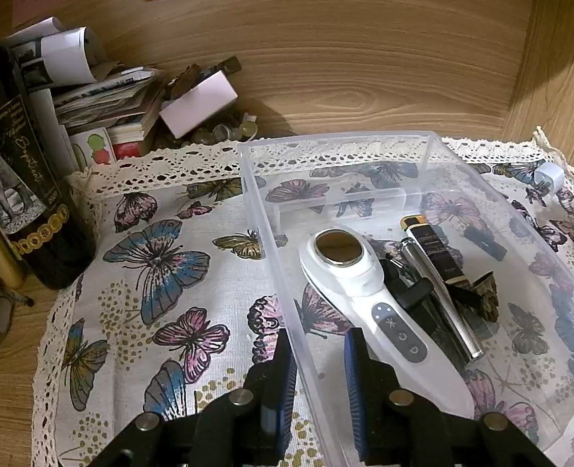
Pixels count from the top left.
The small white adapter at (549, 176) has a depth from the camera of 11 in.
From where the picture was taken, point (433, 112) is about 15 in away.
From where the picture was taken, point (189, 69) is about 10 in away.
The dark slim box at (433, 249) has a depth from the camera of 9 in.
In this photo, of the silver pen at (443, 302) and the butterfly cloth at (155, 287), the more distant one is the butterfly cloth.
Ranking point (514, 194) and point (142, 257) by depth, the farther comes out as point (514, 194).
The estimated distance from point (514, 194) to the silver pen at (443, 302) is 9 in.
